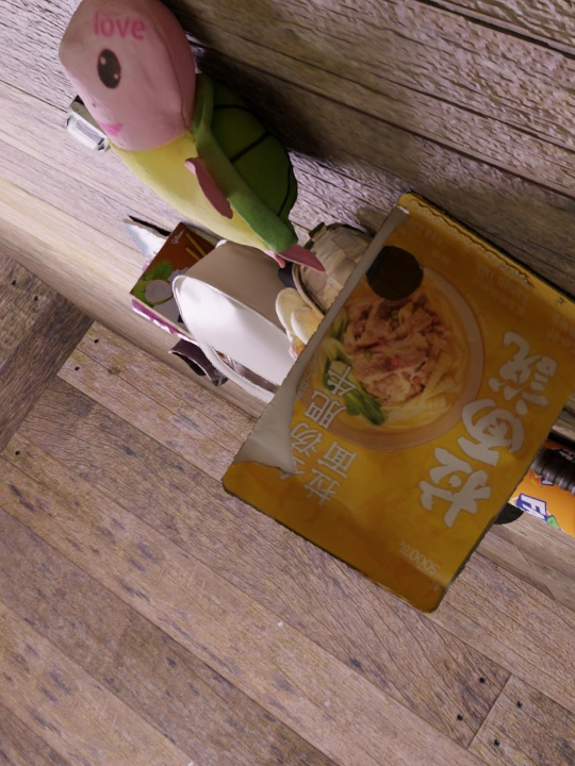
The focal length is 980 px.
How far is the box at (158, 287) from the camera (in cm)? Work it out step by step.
Edge pixels: (180, 222), (180, 338)
Real size ≈ 15.2 cm
Size in pixels = 338 - 222 = 116 px
Depth = focal length * real size / size in pixels = 980 * 15.2 / 116 = 128.4 cm
